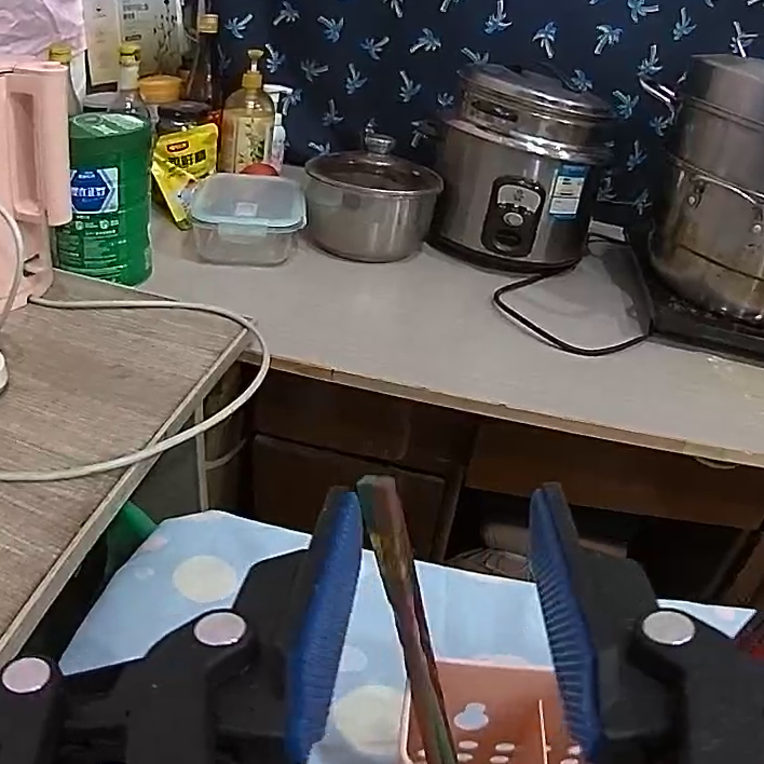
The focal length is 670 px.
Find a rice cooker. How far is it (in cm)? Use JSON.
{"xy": [522, 162], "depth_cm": 84.2}
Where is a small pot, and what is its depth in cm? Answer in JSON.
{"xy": [372, 201], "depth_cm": 83.6}
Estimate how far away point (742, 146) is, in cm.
72.2
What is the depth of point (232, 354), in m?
0.587
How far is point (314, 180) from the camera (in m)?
0.849
